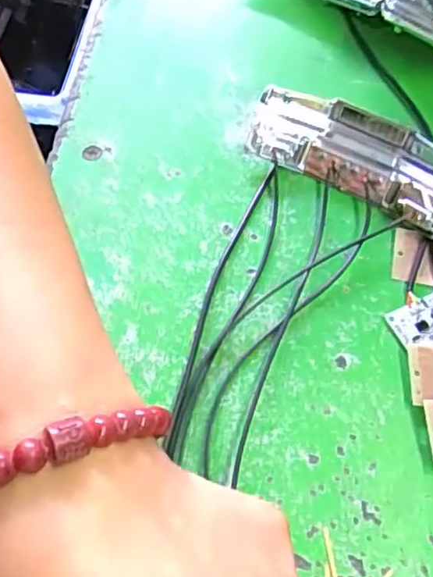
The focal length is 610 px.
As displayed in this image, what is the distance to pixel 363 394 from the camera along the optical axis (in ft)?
0.786

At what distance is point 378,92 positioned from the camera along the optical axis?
0.322 m

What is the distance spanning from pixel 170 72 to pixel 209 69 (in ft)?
0.070

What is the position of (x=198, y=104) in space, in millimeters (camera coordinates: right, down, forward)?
(-9, -96, 312)

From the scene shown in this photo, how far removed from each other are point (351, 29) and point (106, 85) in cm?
14.5

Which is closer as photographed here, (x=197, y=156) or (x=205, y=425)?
(x=205, y=425)

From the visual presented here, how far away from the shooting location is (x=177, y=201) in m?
0.282

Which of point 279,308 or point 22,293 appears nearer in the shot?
point 22,293

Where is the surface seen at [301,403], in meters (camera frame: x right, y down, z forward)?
(0.033, 0.044, 0.238)

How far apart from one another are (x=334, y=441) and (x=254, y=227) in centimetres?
10.0

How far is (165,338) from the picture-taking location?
0.250 meters

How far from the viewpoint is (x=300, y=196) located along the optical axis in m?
0.285

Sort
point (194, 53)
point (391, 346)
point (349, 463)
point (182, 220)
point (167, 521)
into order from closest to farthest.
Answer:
point (167, 521)
point (349, 463)
point (391, 346)
point (182, 220)
point (194, 53)

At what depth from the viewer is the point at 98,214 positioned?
277mm

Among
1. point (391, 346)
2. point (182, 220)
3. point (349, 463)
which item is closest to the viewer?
point (349, 463)

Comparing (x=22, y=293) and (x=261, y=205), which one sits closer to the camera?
(x=22, y=293)

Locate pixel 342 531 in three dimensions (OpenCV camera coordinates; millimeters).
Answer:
(44, 85, 217)

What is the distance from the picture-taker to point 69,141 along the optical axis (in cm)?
29.7

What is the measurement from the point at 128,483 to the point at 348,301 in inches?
5.33

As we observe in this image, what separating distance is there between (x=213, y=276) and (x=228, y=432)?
0.219 feet

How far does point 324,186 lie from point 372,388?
10.0cm

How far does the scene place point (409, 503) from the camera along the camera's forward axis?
8.73 inches

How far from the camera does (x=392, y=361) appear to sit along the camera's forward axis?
0.811ft
